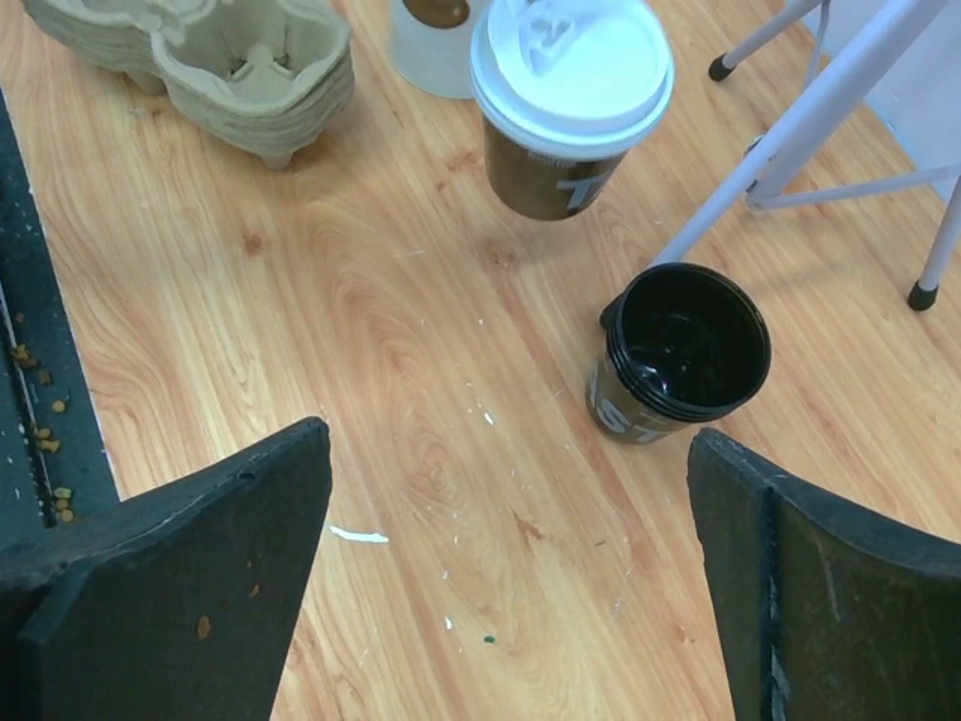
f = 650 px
> how far ahead along the gripper direction is the cup at (569, 56)
Give it in centimeters. Tell me briefly.
Close to 19.1 cm.
> If you want to line up with the cup at (569, 56), is it a left or a right move? Tell me briefly.
Going by the photo, right.
